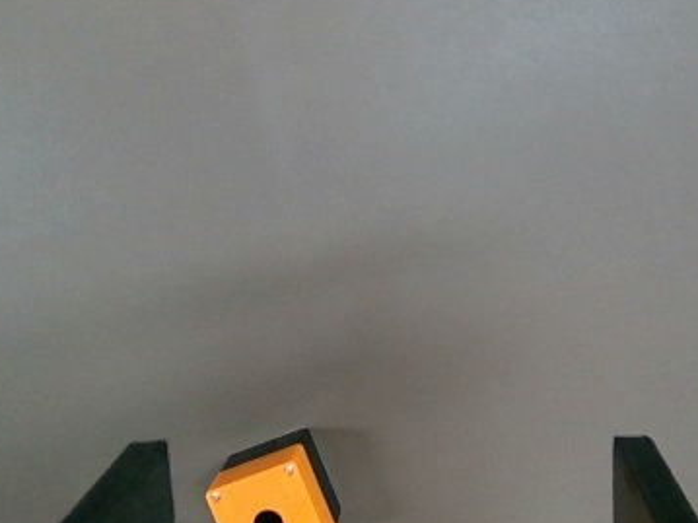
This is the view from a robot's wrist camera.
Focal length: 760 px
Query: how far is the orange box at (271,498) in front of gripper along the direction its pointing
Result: Roughly 0.365 m ahead of the tips.
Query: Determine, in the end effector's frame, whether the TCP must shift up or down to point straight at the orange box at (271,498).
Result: You'd move down.
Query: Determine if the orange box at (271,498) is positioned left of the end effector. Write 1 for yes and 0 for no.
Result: 1
